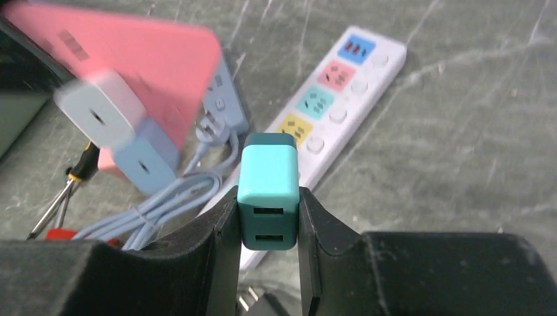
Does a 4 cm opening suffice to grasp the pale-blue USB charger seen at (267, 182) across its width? Yes
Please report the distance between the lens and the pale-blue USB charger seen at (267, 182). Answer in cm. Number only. 11.8
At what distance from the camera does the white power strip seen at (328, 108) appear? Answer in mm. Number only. 314
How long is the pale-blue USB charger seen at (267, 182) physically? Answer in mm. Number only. 56
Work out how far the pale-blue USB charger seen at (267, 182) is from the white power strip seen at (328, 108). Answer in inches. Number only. 8.4
